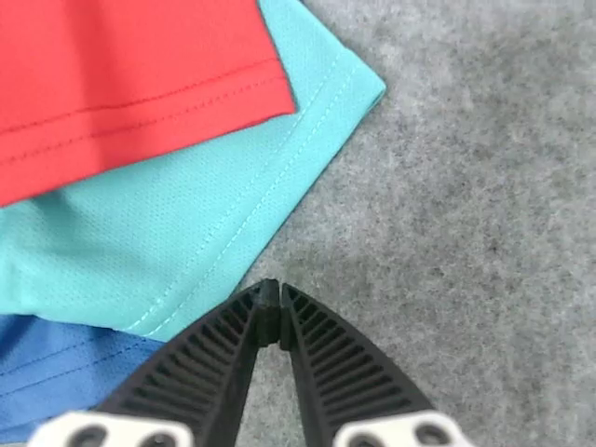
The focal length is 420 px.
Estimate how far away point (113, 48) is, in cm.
13.7
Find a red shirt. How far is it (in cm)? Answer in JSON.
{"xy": [130, 75], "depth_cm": 13.7}
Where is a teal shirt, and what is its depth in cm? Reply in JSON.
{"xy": [169, 243], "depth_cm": 13.6}
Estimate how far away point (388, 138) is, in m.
0.140
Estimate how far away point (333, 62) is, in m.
0.140
